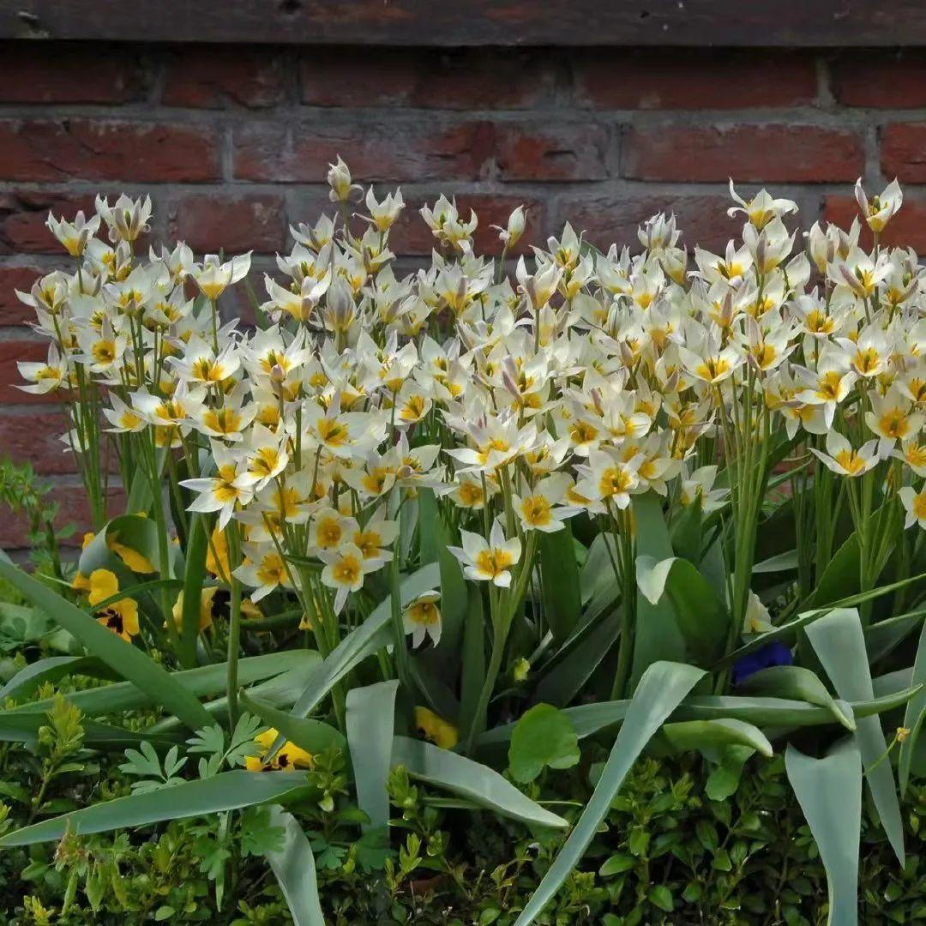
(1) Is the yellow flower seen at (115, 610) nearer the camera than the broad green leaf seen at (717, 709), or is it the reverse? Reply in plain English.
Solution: Looking at the yellow flower seen at (115, 610) and the broad green leaf seen at (717, 709), the camera sits closer to the broad green leaf.
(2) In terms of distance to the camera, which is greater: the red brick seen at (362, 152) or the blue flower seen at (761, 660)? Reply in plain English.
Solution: Of the red brick seen at (362, 152) and the blue flower seen at (761, 660), the one with the larger depth is the red brick.
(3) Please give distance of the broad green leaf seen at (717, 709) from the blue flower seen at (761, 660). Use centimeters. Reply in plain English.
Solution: Taking depth into account, the broad green leaf seen at (717, 709) and the blue flower seen at (761, 660) are 6.9 cm apart.
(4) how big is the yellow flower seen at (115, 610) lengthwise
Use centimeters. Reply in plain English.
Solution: The object referred to as the yellow flower seen at (115, 610) is roughly 5.0 cm long.
